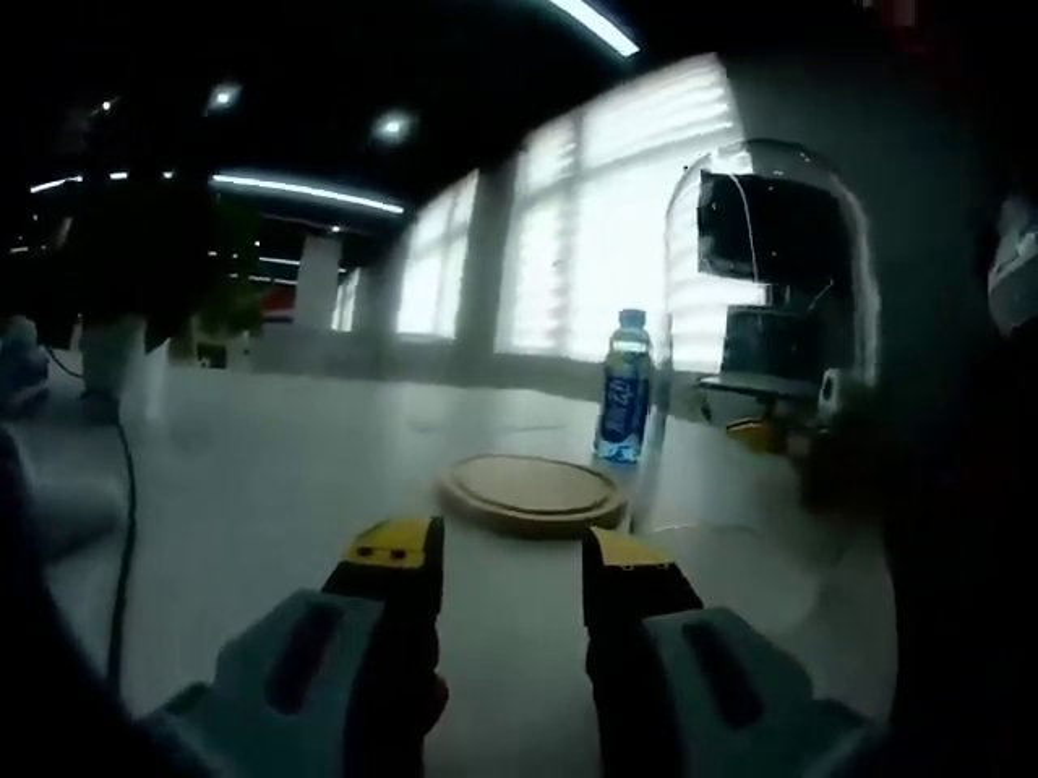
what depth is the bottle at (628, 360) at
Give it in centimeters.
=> 45.5 cm or so.
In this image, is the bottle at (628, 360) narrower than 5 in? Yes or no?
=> Yes.
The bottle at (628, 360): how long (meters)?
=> Around 0.213 m long.
